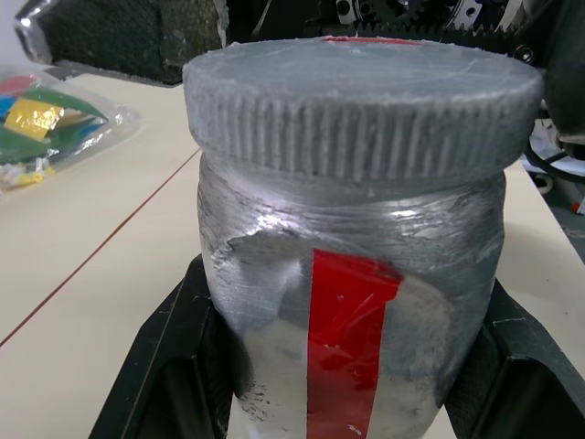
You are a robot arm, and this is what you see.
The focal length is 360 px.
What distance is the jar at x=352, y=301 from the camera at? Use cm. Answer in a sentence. Looking through the camera, the jar at x=352, y=301 is about 5.3 cm away.
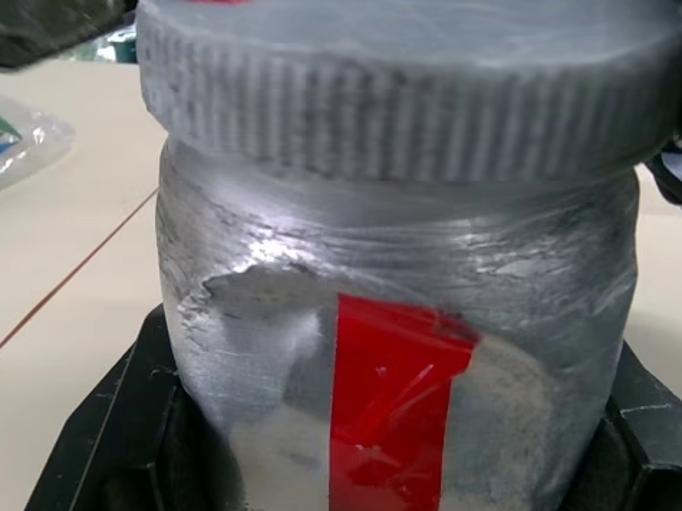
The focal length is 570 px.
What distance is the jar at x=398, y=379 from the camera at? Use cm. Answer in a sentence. Looking through the camera, the jar at x=398, y=379 is about 5.5 cm away.
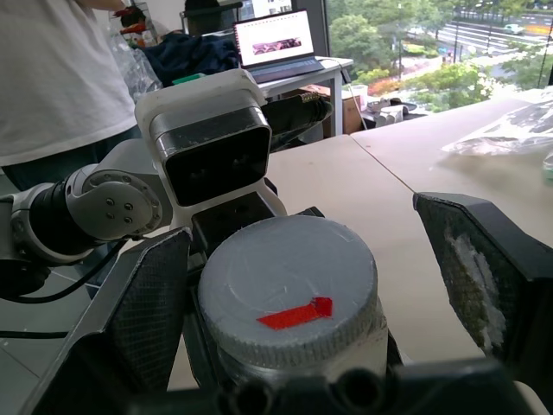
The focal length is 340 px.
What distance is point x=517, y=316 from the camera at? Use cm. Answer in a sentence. Looking through the camera, point x=517, y=316 is about 6.0 cm away.
